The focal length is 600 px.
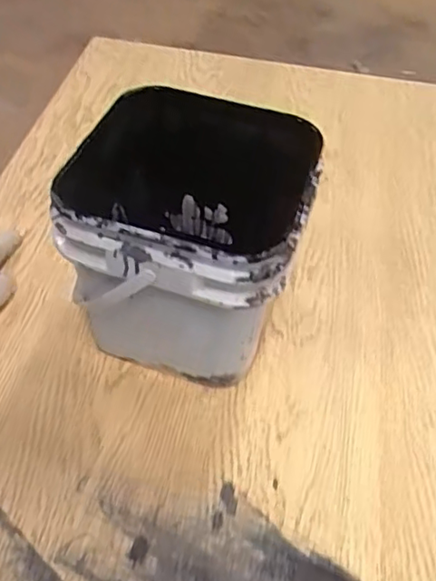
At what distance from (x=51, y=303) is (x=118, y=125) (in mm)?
202

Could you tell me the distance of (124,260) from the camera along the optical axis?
1.583 ft

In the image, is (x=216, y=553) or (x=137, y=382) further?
(x=137, y=382)

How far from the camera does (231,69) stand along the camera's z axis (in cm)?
99.4

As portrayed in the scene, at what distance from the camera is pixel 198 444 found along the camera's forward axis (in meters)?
0.572

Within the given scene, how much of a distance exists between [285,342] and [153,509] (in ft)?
0.748

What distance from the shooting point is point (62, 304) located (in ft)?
2.135

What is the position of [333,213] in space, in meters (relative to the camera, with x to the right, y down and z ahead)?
(0.144, -0.097, 0.769)

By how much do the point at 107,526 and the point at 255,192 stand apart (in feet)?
1.158

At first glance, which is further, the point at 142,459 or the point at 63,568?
the point at 142,459

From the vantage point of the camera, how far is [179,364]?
1.957 ft

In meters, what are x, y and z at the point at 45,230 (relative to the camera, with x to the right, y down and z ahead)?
(-0.213, -0.074, 0.737)

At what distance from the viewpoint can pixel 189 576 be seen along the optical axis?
0.492 meters

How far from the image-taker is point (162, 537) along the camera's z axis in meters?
0.511

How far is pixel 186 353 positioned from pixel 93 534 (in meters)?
0.179

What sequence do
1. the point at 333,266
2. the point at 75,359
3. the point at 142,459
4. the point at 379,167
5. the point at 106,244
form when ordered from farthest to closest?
the point at 379,167 → the point at 333,266 → the point at 75,359 → the point at 142,459 → the point at 106,244

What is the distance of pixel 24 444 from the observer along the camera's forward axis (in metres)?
0.554

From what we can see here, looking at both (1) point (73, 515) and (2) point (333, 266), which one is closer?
(1) point (73, 515)

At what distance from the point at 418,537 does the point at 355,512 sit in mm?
55

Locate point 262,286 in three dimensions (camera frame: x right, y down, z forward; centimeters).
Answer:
(3.5, -0.3, 48.0)

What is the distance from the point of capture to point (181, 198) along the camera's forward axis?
66.8 centimetres

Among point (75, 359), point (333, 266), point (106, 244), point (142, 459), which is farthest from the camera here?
point (333, 266)

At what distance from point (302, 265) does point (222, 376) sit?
19.6 centimetres
